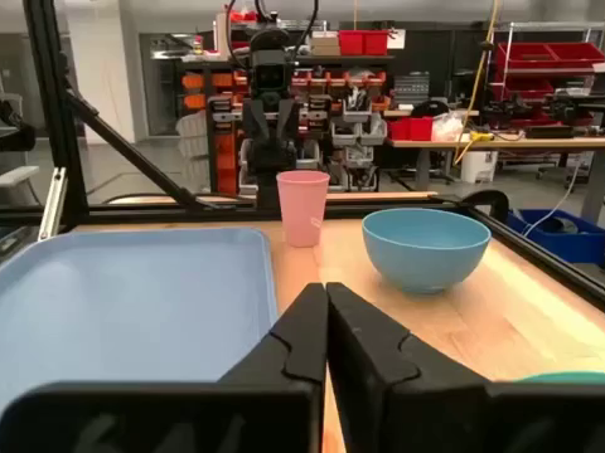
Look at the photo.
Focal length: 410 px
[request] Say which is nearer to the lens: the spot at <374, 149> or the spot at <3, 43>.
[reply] The spot at <374, 149>
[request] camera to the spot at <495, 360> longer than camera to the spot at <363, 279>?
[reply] No
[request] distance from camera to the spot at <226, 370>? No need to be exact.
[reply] ~14 inches
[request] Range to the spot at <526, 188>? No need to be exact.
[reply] ~163 inches
